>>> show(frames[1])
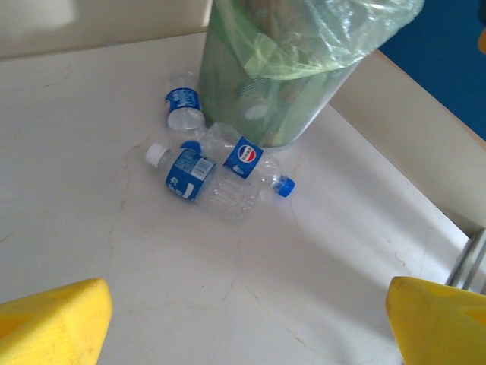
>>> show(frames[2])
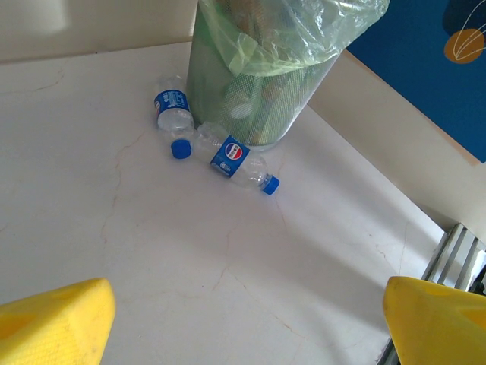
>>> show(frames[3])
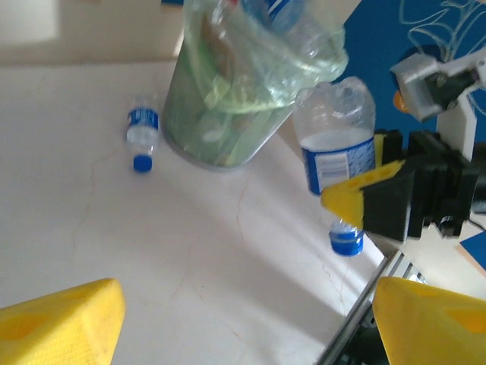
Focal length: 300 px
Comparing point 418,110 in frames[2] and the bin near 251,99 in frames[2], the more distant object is point 418,110 in frames[2].
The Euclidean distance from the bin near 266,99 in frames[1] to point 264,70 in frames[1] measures 5.2 cm.
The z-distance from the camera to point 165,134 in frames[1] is 48.1 cm.
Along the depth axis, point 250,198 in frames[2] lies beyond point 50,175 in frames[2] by 9.7 cm.
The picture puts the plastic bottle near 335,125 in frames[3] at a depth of 23.8 cm.
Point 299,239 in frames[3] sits 60.8 cm from the camera.
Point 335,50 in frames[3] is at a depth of 50.5 cm.
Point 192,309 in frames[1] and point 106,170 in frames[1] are 21.8 cm apart.
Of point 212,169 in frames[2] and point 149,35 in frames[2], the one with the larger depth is point 149,35 in frames[2].
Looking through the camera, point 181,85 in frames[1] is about 47.7 cm away.
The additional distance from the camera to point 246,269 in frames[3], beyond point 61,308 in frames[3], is 43.6 cm.
